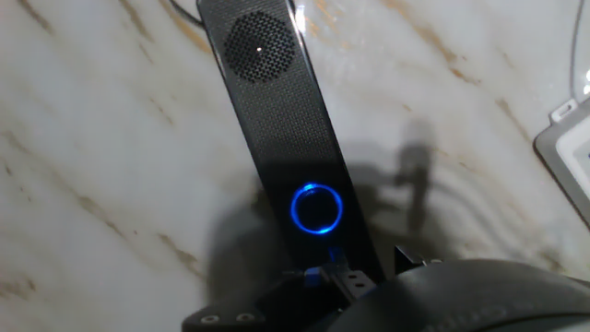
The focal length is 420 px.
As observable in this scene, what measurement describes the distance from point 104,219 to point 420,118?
271 mm

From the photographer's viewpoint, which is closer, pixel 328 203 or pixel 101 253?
pixel 328 203

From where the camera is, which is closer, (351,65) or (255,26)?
(255,26)

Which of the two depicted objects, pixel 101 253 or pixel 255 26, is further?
pixel 101 253

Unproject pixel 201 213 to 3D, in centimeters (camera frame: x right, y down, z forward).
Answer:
(-8.2, 3.8, 34.5)

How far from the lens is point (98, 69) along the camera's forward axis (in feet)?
1.069

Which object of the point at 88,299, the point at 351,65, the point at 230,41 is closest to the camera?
the point at 230,41

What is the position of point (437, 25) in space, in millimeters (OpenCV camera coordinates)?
(107, -112, 329)

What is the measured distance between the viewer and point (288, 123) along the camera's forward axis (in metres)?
0.281

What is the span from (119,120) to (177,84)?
5.4cm

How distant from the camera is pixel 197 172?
340 mm

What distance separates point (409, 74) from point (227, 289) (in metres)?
0.233

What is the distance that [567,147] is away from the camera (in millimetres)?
317

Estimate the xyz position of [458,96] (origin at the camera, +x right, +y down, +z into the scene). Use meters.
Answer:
(0.127, -0.057, 0.337)

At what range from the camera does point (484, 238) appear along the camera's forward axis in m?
0.355

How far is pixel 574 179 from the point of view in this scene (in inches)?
12.71

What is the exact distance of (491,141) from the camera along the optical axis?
1.125ft

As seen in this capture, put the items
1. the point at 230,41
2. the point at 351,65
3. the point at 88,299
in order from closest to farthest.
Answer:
the point at 230,41 < the point at 351,65 < the point at 88,299

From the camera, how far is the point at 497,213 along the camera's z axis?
0.352 metres

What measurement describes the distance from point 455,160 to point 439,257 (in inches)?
3.32

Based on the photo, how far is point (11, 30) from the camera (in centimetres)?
31.9

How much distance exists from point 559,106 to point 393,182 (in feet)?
0.483

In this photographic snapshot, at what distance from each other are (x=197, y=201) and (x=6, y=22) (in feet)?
0.653
